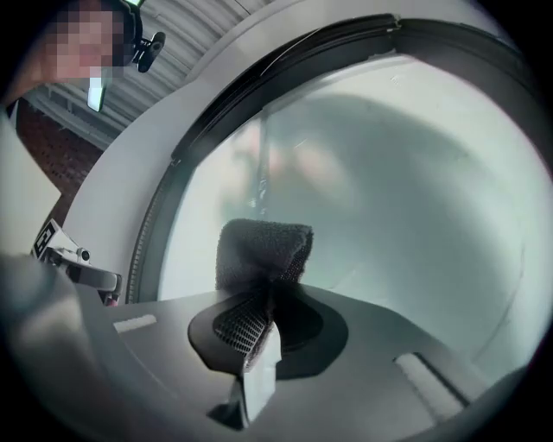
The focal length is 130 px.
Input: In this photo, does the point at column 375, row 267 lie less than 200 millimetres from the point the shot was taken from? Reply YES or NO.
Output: YES.
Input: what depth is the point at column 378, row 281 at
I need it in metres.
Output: 0.069 metres.
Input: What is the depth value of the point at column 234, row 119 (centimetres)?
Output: 33.0 centimetres.
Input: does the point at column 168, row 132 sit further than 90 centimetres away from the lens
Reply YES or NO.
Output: NO.
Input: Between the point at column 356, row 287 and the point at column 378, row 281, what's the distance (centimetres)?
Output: 1.6 centimetres.
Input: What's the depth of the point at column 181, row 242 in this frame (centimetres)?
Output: 27.2 centimetres.
